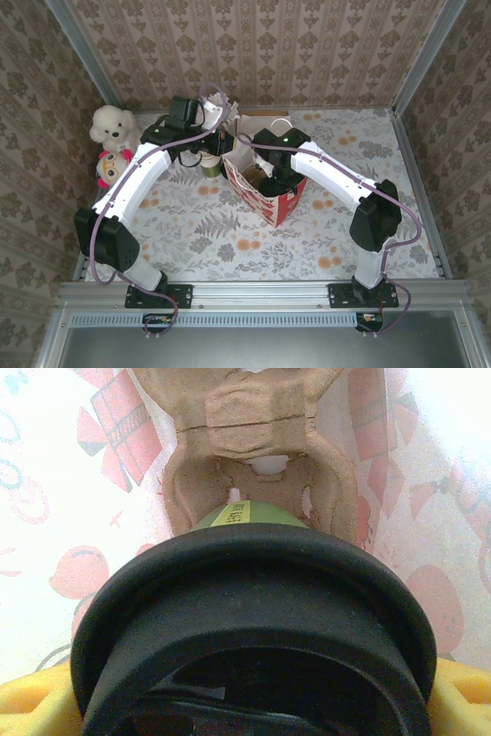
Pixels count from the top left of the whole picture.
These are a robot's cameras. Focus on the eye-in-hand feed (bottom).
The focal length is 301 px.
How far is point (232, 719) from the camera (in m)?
0.064
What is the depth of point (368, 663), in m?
0.054
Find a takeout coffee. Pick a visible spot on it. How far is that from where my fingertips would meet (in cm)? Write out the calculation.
Where the fingertips would meet: at (251, 665), depth: about 9.3 cm
Takeout coffee: at (253, 622), depth: about 5.1 cm
Forward = object depth - fingertip depth = 5.1 - 9.3 = -4.2 cm
Right of the fingertips: about 0.0 cm
Down from the fingertips: about -2.4 cm
Total distance = sqrt(forward^2 + right^2 + down^2) = sqrt((-4.2)^2 + 0.0^2 + (-2.4)^2) = 4.8 cm
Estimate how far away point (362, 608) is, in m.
0.065
